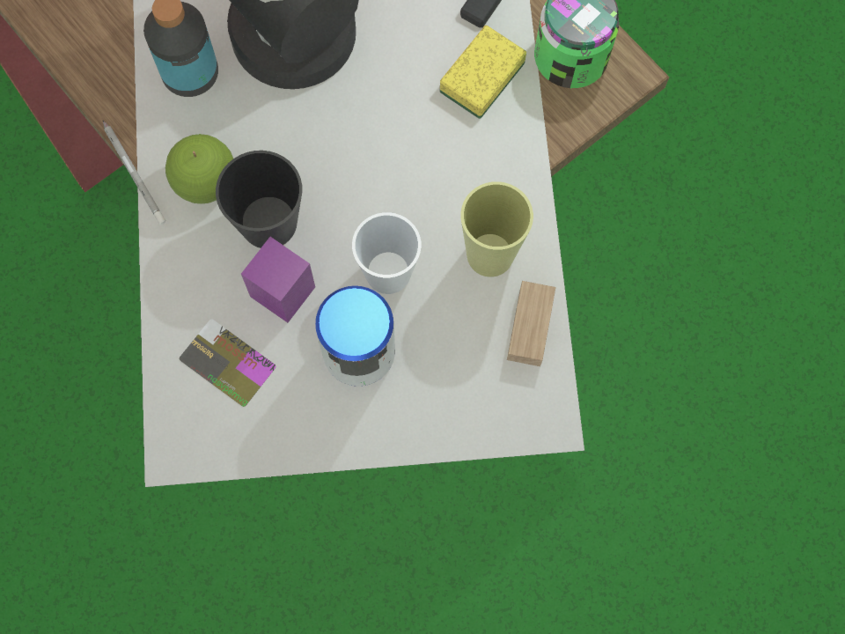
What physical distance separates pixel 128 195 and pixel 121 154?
3.371 ft

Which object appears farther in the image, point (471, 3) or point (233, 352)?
point (471, 3)

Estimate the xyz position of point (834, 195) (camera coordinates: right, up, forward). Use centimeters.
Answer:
(76.2, 22.5, 238.2)

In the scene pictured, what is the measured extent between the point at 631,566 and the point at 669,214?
64.6 centimetres

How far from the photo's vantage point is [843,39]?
8.114 feet

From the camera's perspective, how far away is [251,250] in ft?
4.427

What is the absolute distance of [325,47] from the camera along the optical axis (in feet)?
4.479

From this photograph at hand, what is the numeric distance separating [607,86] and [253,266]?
17.43 inches

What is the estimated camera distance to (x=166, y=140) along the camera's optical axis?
138.4cm

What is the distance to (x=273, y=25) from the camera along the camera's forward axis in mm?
1285

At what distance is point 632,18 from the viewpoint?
2.483m

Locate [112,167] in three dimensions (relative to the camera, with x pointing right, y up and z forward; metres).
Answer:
(-0.570, 0.274, 2.370)

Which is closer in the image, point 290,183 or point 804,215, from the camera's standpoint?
point 290,183

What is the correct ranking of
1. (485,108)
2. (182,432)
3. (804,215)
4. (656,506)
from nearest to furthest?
(182,432) < (485,108) < (656,506) < (804,215)

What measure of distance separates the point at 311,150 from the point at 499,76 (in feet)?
0.710

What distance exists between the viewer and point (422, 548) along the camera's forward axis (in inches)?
86.42

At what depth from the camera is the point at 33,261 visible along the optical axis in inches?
91.98
